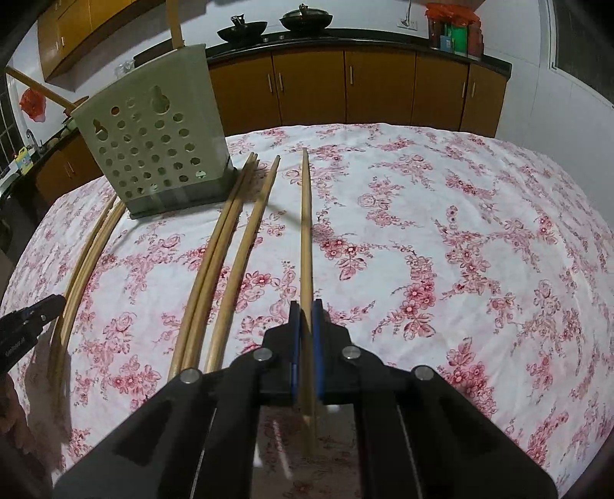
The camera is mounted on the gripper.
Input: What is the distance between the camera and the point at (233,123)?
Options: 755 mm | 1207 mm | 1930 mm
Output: 1207 mm
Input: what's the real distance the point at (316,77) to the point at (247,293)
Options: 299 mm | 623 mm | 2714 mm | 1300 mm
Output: 1300 mm
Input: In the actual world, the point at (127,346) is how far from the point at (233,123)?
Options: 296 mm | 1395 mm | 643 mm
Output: 1395 mm
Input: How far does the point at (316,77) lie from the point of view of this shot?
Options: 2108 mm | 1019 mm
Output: 1019 mm
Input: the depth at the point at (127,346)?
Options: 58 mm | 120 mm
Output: 120 mm
